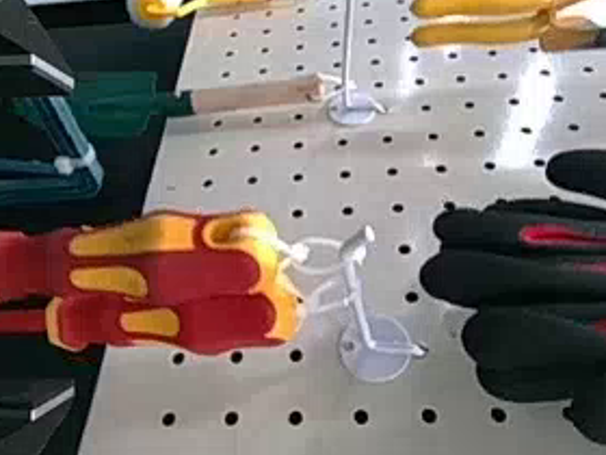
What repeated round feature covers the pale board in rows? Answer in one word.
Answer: Holes
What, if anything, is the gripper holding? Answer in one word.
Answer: Nothing
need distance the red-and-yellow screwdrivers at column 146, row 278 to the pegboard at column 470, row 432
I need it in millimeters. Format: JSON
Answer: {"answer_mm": 150}
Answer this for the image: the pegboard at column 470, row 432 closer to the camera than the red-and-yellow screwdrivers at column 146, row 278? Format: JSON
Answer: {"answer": false}
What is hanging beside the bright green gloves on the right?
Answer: The gloves are black, not green
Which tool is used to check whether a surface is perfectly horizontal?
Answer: A spirit level
